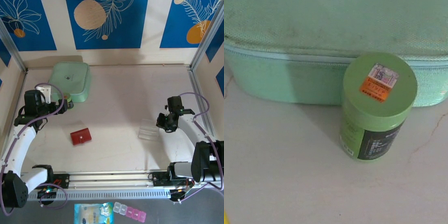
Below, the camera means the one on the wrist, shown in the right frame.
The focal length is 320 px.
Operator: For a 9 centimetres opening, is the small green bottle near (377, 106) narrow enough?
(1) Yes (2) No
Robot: 1
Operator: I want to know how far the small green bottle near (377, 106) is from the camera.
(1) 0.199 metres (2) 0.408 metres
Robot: 1
